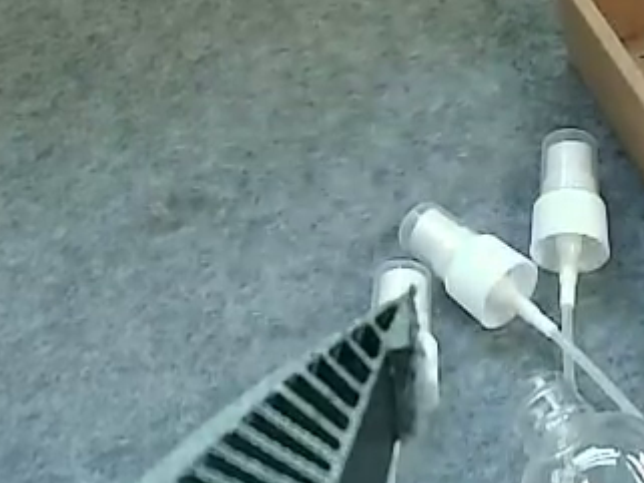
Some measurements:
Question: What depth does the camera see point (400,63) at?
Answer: 13 inches

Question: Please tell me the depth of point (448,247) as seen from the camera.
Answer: 10 inches

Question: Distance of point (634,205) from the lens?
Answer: 11 inches

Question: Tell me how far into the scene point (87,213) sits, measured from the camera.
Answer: 13 inches

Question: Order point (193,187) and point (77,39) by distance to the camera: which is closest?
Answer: point (193,187)

